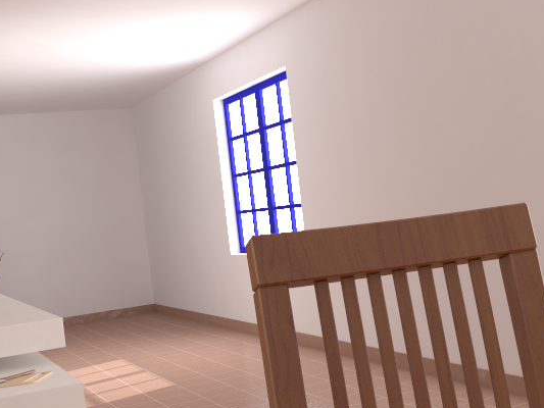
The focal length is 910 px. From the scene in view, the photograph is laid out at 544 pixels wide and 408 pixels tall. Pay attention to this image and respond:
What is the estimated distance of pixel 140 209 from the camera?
11.2m

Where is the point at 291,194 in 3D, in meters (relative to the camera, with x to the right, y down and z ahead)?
(0.16, -0.08, 7.25)

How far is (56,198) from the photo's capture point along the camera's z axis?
10.8 m

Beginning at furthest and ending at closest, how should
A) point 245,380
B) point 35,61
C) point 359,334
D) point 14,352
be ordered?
point 35,61 → point 245,380 → point 14,352 → point 359,334

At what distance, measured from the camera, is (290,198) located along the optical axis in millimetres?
7240

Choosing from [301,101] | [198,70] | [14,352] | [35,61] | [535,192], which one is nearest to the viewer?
[14,352]

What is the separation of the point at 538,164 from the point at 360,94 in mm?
1784

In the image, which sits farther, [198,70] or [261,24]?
[198,70]

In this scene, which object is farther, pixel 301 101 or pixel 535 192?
pixel 301 101

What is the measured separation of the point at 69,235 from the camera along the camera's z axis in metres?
10.8

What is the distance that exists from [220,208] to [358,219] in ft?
9.04

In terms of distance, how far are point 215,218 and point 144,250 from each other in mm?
2700

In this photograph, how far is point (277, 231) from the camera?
7598 millimetres

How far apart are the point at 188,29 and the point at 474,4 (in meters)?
2.86

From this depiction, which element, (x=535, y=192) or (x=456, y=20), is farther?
(x=456, y=20)

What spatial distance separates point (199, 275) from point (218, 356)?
2385 millimetres

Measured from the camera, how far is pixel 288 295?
0.97 metres

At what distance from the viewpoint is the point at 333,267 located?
0.98 meters

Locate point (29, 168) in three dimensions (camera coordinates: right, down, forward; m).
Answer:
(-2.79, -0.41, 10.71)

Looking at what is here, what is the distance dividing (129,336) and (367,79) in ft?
14.6

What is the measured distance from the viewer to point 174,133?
9651 mm

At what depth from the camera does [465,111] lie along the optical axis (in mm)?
4718

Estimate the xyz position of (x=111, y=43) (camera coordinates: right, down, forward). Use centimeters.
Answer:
(-123, -124, 712)
